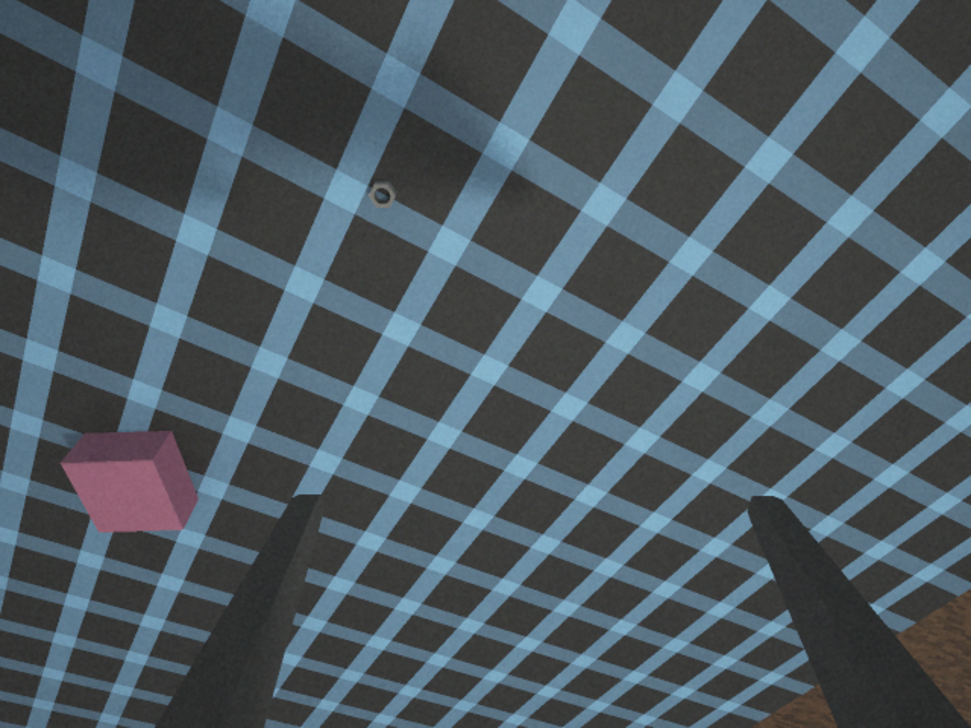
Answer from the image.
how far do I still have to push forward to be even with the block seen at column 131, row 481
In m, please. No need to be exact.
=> 0.13 metres
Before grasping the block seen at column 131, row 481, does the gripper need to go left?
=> yes
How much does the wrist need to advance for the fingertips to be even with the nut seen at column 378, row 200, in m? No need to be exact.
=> 0.15 metres
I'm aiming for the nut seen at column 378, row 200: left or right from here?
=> left
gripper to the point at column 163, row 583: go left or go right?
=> left
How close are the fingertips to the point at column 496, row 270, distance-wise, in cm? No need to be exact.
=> 16 centimetres
